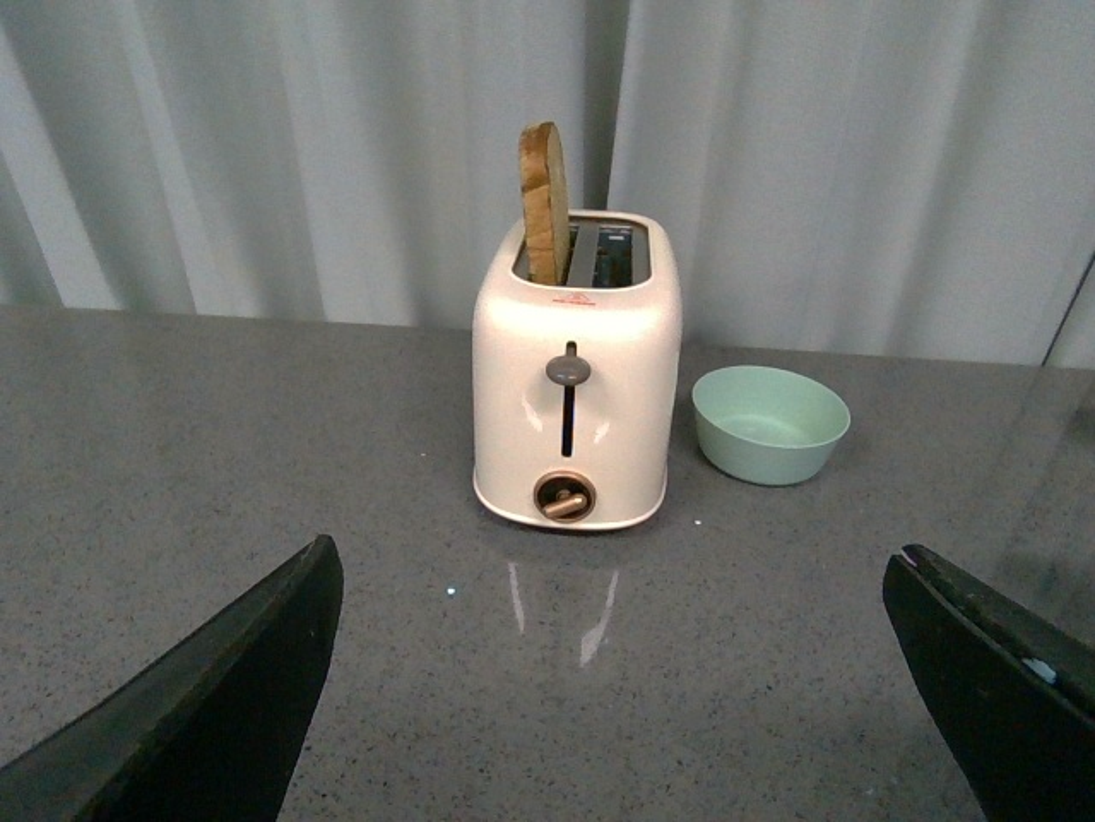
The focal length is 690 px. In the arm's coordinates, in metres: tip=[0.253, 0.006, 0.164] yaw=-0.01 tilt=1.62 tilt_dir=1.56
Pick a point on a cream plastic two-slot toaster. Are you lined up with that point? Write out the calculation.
Cream plastic two-slot toaster: pixel (572, 358)
Spot straight below the gripper: below the picture
Offset right in the picture ≈ 0.009 m
Offset up in the picture ≈ 0.262 m
Picture right, in the arm's axes = (cos(yaw), sin(yaw)) = (cos(-0.01), sin(-0.01)) = (1.000, -0.010)
Picture up, in the arm's axes = (-sin(yaw), cos(yaw)) = (0.010, 1.000)
Move = offset right × picture right + offset up × picture up = 0.009 × (1.000, -0.010) + 0.262 × (0.010, 1.000) = (0.012, 0.262) m
New position = tip + move = (0.253, 0.006) + (0.012, 0.262) = (0.265, 0.268) m
Distance to move = √(0.012² + 0.262²) = 0.262 m
Lined up (within 0.02 m)? 0.262 ≥ 0.02, so no
